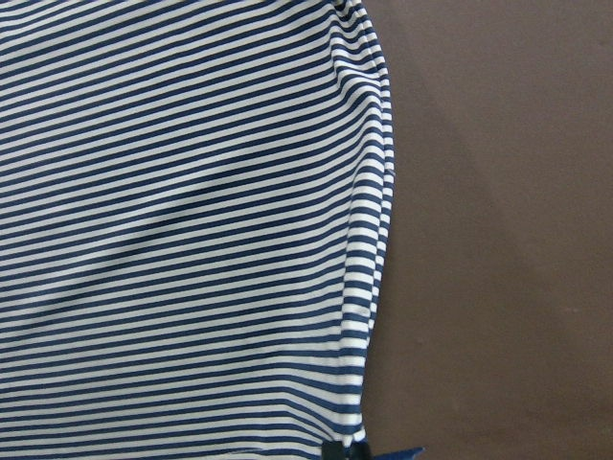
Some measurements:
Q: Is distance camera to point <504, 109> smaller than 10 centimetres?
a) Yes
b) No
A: b)
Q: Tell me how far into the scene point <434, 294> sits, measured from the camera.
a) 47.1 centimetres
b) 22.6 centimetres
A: b)
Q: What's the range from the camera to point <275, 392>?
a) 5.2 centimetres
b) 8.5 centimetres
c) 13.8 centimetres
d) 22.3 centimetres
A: d)
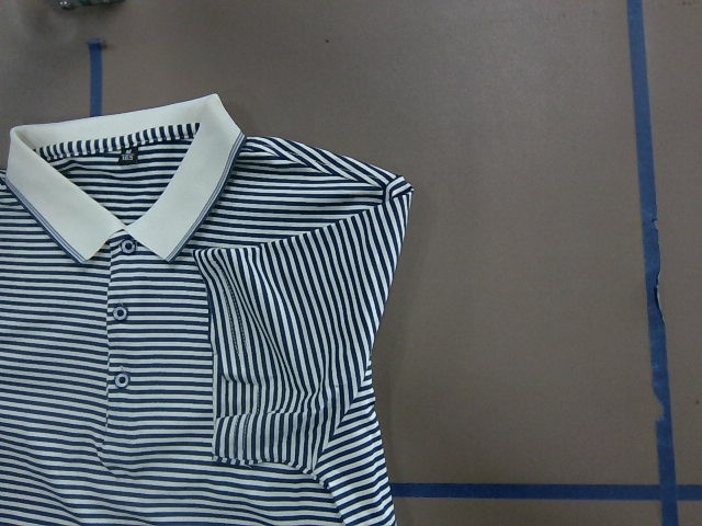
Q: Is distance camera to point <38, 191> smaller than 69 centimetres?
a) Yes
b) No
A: a)
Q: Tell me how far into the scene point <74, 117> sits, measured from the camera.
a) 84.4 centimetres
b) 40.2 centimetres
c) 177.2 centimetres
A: b)
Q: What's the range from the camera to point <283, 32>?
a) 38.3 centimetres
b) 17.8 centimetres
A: a)
